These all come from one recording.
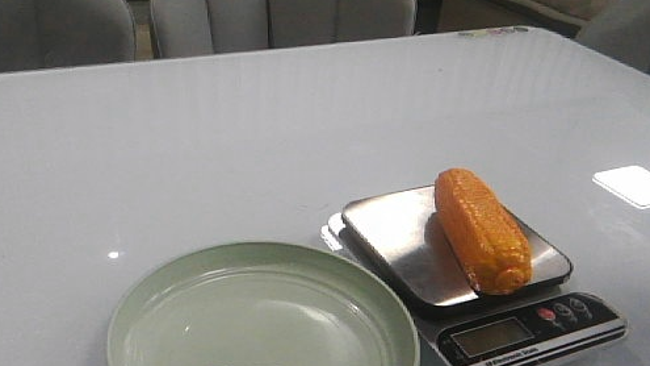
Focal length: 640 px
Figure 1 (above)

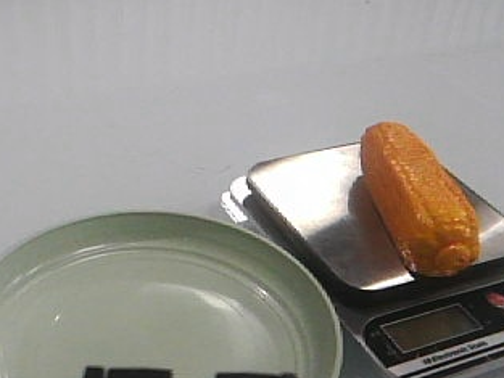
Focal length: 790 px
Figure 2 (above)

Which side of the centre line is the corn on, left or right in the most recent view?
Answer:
Right
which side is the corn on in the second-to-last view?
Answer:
Right
